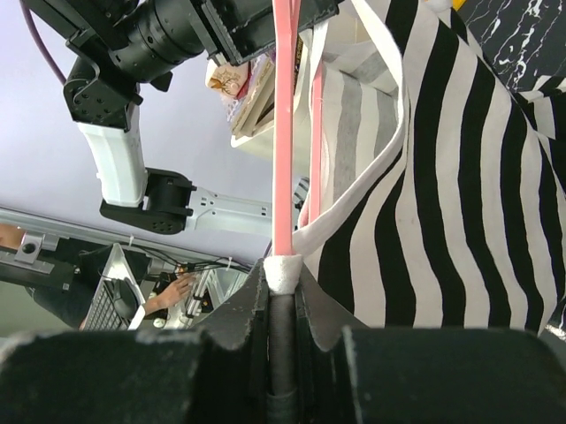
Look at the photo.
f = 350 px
straight-line distance the surface at (42, 224) to the surface at (130, 314):
28.1 cm
the surface at (130, 314) distance from lens:
79.3 cm
depth order the surface at (60, 283) vs the surface at (284, 375) - farther:
the surface at (60, 283)
depth reading for the surface at (176, 261):
92.0 cm
